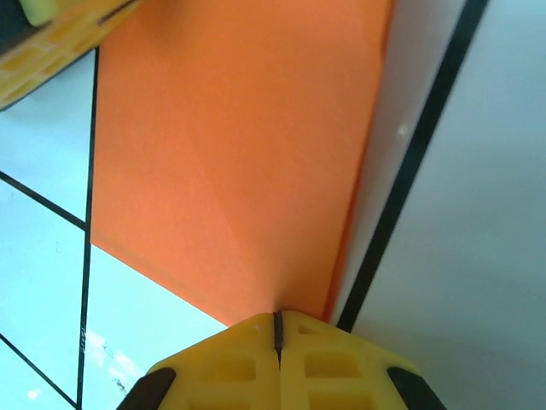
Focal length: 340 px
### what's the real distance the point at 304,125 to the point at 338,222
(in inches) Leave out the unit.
1.0

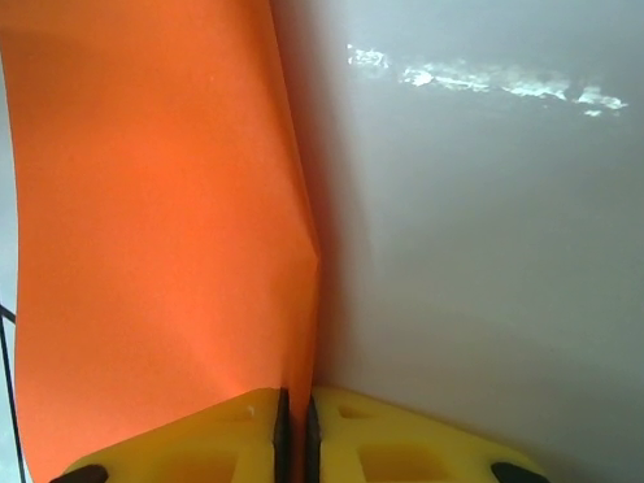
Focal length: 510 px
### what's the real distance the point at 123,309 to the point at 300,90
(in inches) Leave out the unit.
2.7

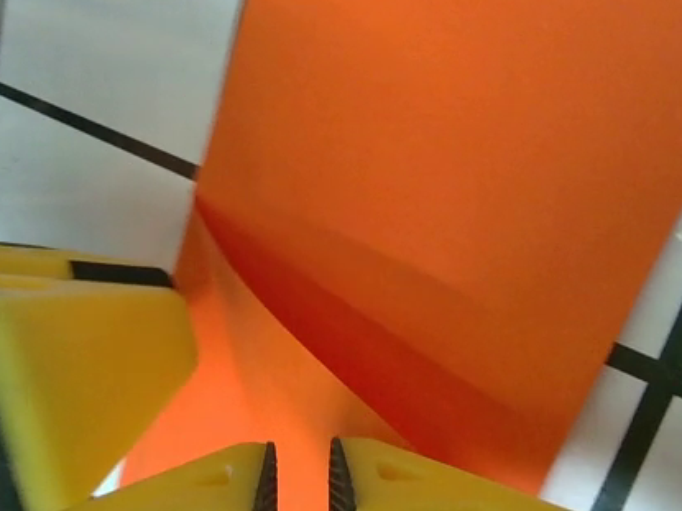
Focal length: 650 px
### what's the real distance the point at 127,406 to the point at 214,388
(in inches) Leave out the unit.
2.1

